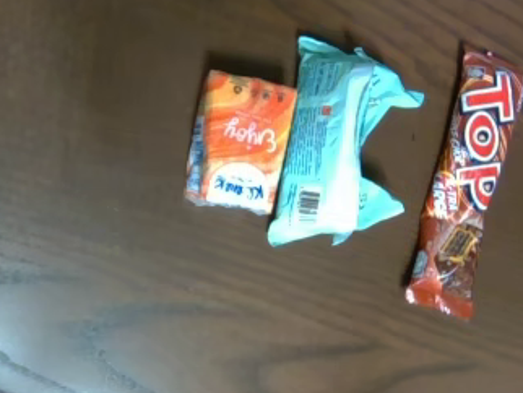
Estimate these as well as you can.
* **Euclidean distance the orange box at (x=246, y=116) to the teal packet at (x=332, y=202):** 72 millimetres.
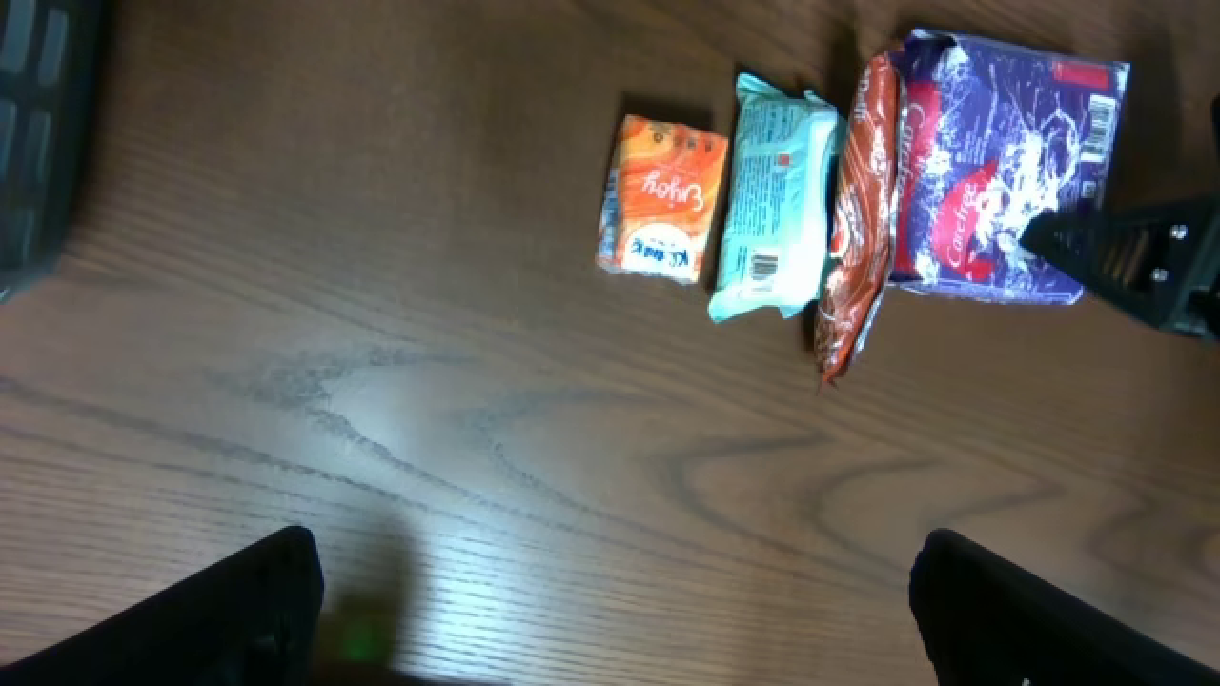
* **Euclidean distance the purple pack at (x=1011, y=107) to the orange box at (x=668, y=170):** 175 millimetres.
